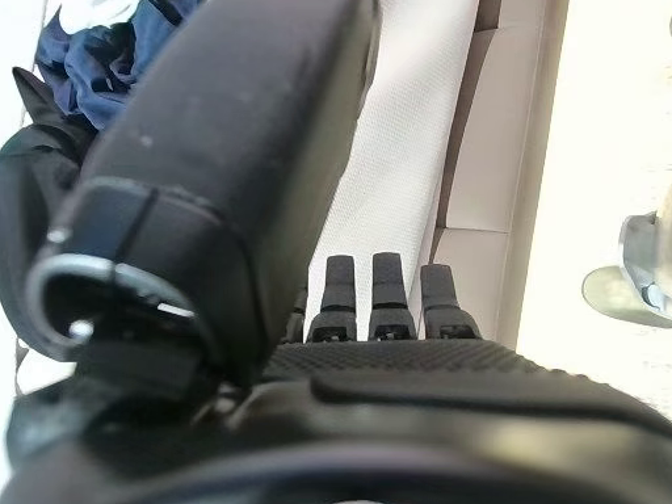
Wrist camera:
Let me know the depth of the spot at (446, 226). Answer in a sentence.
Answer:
The spot at (446, 226) sits 16.6 in from the camera.
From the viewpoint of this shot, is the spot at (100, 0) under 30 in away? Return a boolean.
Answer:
True
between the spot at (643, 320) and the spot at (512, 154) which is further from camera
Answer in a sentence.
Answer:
In this photo, of the spot at (643, 320) and the spot at (512, 154), the more distant one is the spot at (643, 320).
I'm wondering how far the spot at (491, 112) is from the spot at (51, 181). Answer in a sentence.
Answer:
The estimated distance from the spot at (491, 112) to the spot at (51, 181) is 17.8 in.
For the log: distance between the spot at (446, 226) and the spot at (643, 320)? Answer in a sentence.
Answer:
Measured in 3D, the distance from the spot at (446, 226) to the spot at (643, 320) is 13.7 in.
